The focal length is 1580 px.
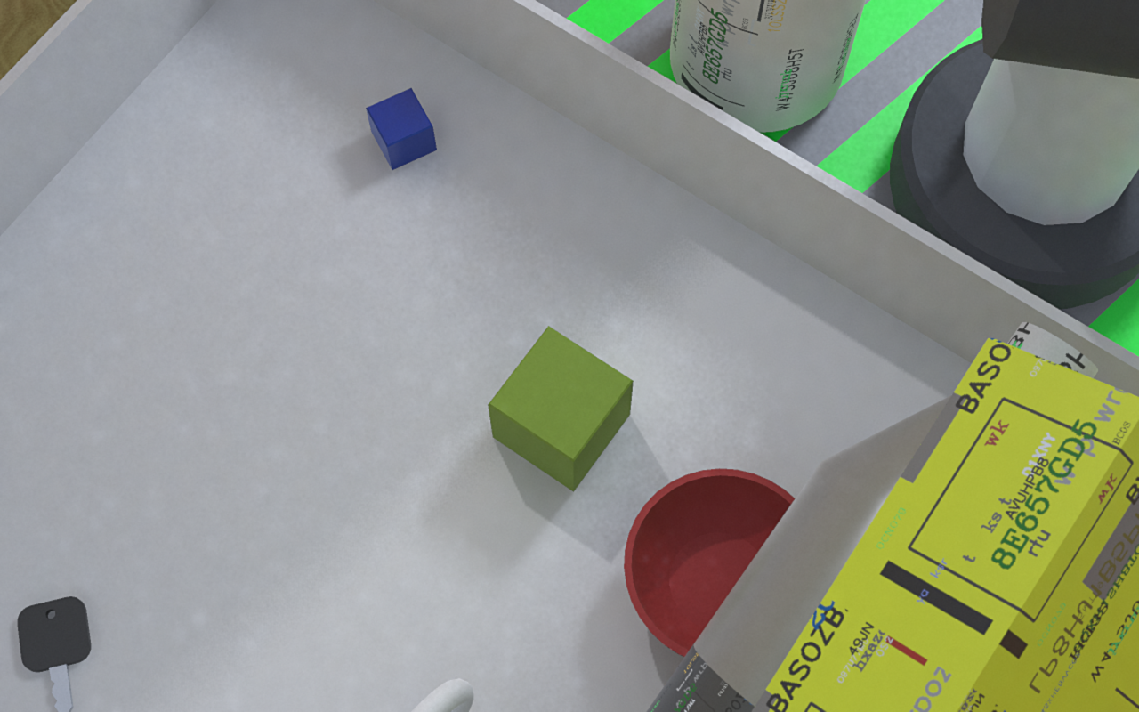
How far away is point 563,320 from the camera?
0.70 metres

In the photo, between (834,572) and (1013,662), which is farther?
(834,572)

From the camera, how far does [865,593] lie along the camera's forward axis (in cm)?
43.6

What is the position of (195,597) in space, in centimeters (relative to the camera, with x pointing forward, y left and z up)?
(65.1, 15.5, -10.0)

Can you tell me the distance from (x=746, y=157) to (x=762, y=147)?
1.6cm

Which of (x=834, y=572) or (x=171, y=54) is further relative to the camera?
(x=171, y=54)

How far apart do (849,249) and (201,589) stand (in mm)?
307

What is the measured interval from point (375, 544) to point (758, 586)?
0.20m

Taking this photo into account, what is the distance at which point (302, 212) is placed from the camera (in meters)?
0.72

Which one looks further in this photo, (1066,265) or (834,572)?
(1066,265)

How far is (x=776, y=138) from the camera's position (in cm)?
73.4

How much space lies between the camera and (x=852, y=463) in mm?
525

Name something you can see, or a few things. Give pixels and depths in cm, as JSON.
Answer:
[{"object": "cube", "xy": [401, 128], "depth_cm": 70.7}]

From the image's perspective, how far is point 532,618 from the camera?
0.65m

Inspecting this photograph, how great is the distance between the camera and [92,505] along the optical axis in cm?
66.6

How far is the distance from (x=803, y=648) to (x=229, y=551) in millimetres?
301

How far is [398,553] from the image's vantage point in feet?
2.16

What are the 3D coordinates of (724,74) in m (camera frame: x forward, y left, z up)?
(0.692, -0.068, 0.124)
